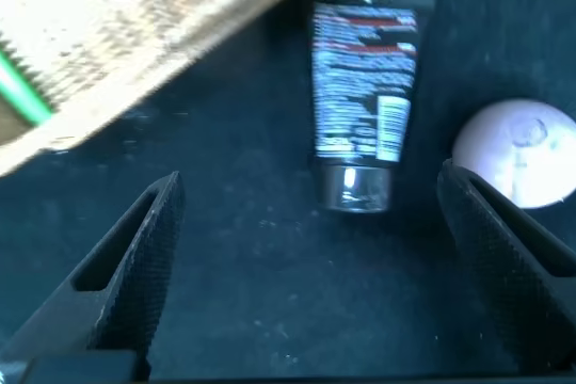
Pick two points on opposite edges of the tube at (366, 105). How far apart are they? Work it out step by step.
True size ≈ 5.6 cm
Edge pixels: (313, 103), (410, 107)
Size in pixels = √((410 - 313)² + (107 - 103)²) = 97 px
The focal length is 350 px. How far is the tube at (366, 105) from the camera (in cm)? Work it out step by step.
Distance from the camera = focal length · true size / size in pixels = 350 · 5.6 / 97 = 20.2 cm
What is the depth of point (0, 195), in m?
0.246
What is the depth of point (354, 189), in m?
0.197
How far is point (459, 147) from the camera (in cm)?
21.6
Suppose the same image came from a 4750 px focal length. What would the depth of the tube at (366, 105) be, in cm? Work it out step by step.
Distance from the camera = focal length · true size / size in pixels = 4750 · 5.6 / 97 = 274.2 cm
